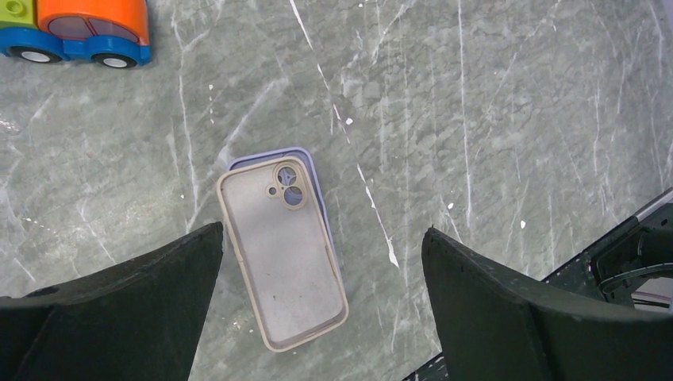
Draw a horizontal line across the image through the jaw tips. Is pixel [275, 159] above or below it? Above.
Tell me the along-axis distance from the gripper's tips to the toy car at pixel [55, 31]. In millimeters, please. ~146 millimeters.
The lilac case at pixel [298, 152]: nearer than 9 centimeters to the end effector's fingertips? No.
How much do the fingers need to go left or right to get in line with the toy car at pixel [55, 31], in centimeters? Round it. Left by 18 centimeters.
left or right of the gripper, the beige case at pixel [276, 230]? Left.
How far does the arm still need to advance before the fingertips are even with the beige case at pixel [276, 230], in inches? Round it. ~3 inches.
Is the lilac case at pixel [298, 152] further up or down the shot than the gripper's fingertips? Up.
